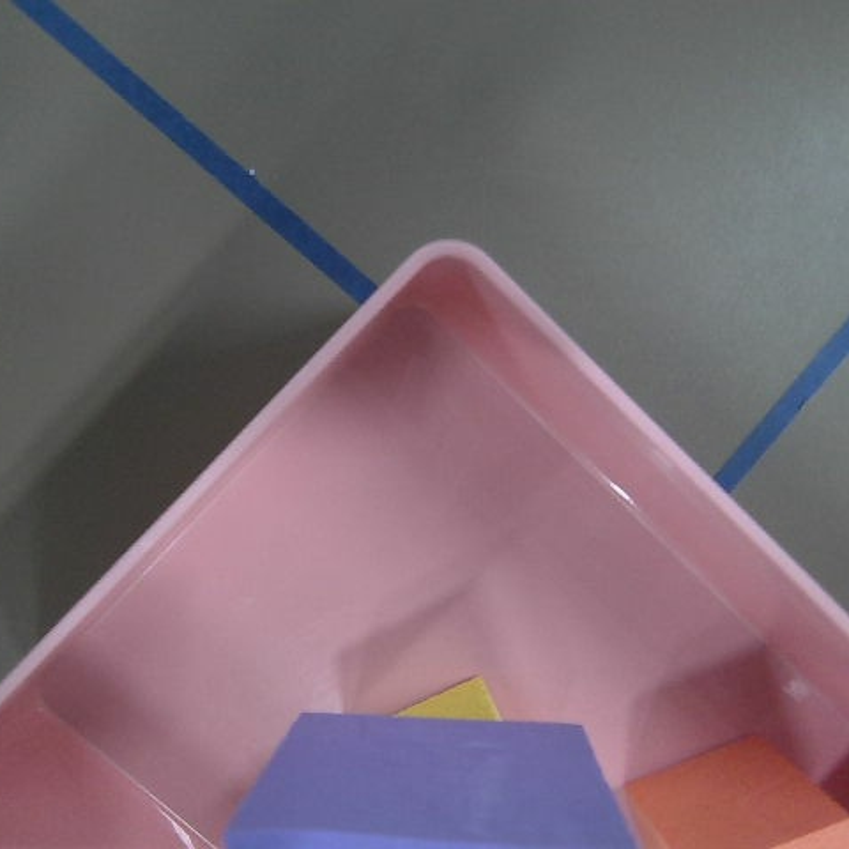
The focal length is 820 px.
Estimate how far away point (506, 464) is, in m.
0.33
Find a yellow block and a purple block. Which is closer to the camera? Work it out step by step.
Yellow block: at (466, 699), depth ≈ 33.4 cm
Purple block: at (352, 782), depth ≈ 15.9 cm
Comparison: 15.9 < 33.4
Closer: purple block
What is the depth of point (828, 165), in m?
0.32
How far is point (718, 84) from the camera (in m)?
0.32
